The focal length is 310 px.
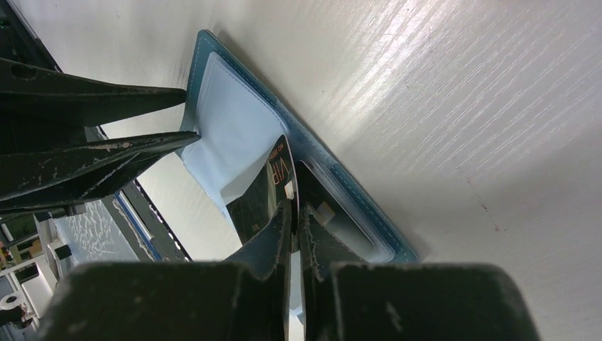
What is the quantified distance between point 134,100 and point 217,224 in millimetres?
105

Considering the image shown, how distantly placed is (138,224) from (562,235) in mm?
366

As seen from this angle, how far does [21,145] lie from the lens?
0.162 meters

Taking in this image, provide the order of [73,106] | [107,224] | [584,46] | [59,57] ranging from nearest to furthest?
[584,46] < [73,106] < [59,57] < [107,224]

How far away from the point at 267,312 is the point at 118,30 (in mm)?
263

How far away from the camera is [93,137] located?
1.127 feet

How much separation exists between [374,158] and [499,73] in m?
0.053

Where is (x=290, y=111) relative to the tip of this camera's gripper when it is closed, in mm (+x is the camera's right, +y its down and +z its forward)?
(-3, -47, 2)

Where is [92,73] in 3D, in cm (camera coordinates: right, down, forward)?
(-20.1, -9.5, 29.5)

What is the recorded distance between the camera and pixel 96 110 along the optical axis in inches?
7.00

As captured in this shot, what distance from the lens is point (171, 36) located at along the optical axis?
0.638ft

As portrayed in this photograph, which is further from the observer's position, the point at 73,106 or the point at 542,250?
the point at 73,106

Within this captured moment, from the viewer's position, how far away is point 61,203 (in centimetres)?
17.5

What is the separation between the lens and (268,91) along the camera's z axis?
153 mm

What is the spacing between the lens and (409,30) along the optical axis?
0.349 ft

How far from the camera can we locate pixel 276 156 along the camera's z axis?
15.4cm

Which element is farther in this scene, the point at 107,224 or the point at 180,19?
the point at 107,224

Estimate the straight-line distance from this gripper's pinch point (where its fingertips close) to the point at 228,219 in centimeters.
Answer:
7.8

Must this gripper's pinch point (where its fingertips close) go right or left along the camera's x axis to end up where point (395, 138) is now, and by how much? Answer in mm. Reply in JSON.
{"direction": "right", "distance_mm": 40}

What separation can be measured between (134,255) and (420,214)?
1.238ft

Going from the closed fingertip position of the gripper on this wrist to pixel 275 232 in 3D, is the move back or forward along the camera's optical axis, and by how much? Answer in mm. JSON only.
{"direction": "back", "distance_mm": 49}

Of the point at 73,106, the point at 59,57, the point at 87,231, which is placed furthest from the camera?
the point at 87,231

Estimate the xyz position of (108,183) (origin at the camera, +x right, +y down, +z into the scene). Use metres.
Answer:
(-0.123, 0.008, 0.197)

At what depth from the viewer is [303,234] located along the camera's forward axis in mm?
102

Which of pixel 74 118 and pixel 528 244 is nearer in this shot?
pixel 528 244

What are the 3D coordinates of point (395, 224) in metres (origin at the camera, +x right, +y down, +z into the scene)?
(0.042, 0.023, 0.135)

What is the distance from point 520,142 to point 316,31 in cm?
8.7
